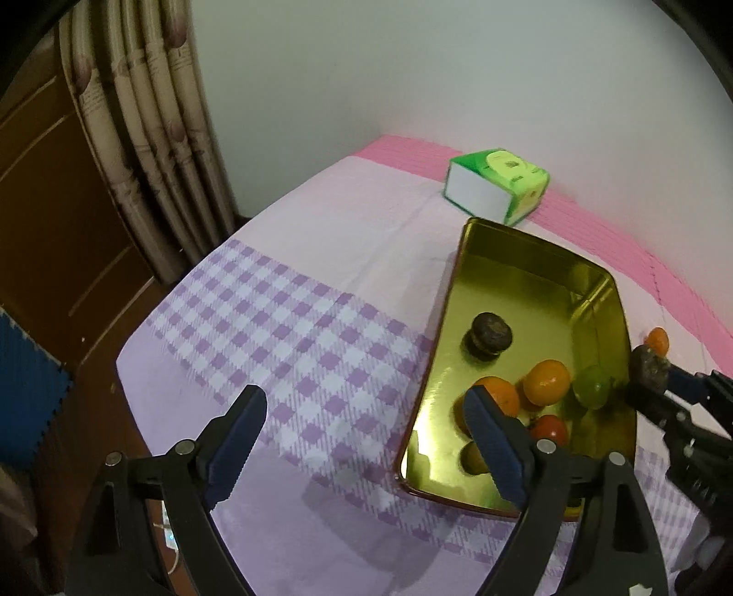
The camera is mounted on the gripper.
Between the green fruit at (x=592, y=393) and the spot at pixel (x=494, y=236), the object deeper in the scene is the spot at pixel (x=494, y=236).
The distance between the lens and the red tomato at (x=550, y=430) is 15.1 centimetres.
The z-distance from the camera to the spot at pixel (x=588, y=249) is 30.2 centimetres.
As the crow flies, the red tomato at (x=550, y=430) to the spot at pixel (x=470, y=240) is 18.9 centimetres.
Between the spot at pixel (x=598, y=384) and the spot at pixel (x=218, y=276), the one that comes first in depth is the spot at pixel (x=598, y=384).
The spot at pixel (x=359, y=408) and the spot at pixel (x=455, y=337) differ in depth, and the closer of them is the spot at pixel (x=359, y=408).
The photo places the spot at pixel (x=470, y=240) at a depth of 26.1 centimetres.
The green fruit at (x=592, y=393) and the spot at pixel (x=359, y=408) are 18.6 centimetres apart.
